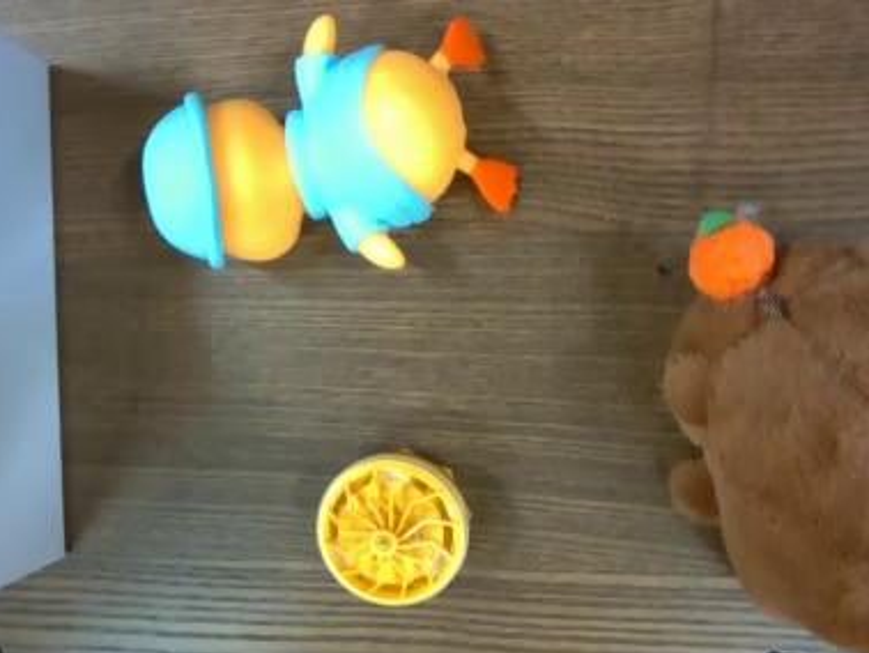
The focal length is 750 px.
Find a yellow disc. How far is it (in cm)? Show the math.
Location: (391, 509)
Edge pixels: (393, 454), (393, 605)
Span in pixels = 605 − 454 = 151 px
Actual span ≈ 5.2 cm
Depth = focal length × actual span / span in pixels = 750 × 5.2 / 151 = 25.8 cm
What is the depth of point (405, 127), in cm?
21.7
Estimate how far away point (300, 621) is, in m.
0.284
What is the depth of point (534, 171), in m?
0.255
